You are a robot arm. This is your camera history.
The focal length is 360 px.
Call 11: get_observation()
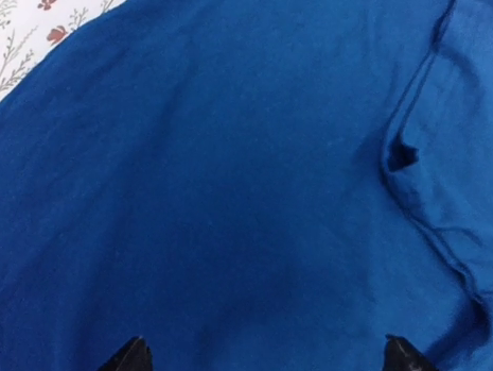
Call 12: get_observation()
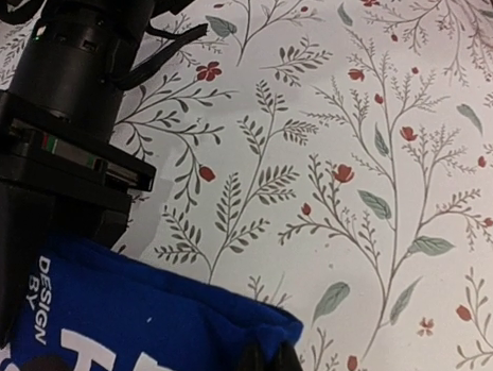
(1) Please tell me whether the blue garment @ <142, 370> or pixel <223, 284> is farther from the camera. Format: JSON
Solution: {"answer": "pixel <223, 284>"}
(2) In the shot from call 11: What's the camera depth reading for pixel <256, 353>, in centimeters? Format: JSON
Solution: {"answer_cm": 15.5}
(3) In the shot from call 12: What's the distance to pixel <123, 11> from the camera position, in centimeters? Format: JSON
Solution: {"answer_cm": 14.2}
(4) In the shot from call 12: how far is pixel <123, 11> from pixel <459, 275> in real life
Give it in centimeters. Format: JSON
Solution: {"answer_cm": 22.2}
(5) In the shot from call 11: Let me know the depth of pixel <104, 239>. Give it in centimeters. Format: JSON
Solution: {"answer_cm": 17.2}
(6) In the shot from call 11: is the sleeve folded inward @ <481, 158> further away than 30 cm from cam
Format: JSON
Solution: {"answer": false}
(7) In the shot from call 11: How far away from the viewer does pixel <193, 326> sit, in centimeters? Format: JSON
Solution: {"answer_cm": 16.0}
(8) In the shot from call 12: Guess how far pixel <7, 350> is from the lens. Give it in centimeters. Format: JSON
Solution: {"answer_cm": 12.3}
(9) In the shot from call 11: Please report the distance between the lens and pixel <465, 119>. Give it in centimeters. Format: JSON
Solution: {"answer_cm": 17.6}
